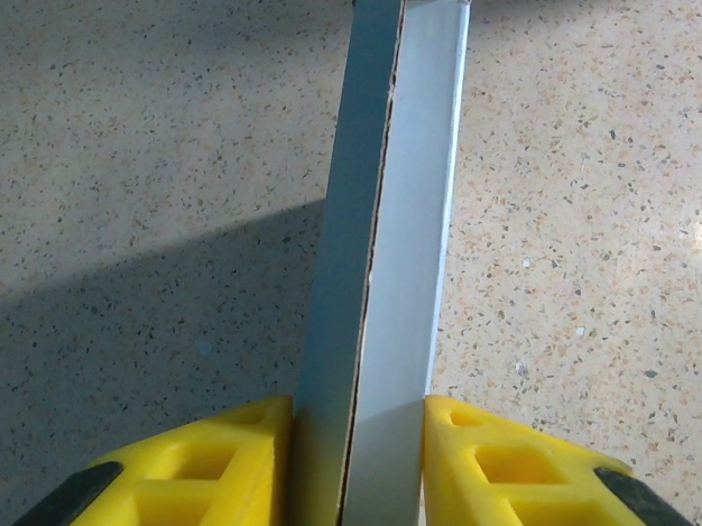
Can you tell how far pixel (x=174, y=446) is from the camera? Use inches. Digits only.
2.7
How far is it from pixel (x=194, y=146) over to pixel (x=440, y=402)? Use inches. Digits only.
9.1
Work out how far pixel (x=336, y=280) is from the camera's viewpoint. Use inches. Digits only.
3.6
Give me the range from the camera to pixel (x=262, y=256). Use inches. Digits only.
9.5
What's the range from the camera to pixel (x=440, y=402)? Use inches. Digits only.
3.4
How far away does pixel (x=22, y=40) sit from the point where this was shot? Use inches. Digits only.
11.7
Which is the far one, pixel (x=405, y=163) or pixel (x=194, y=146)?
pixel (x=194, y=146)
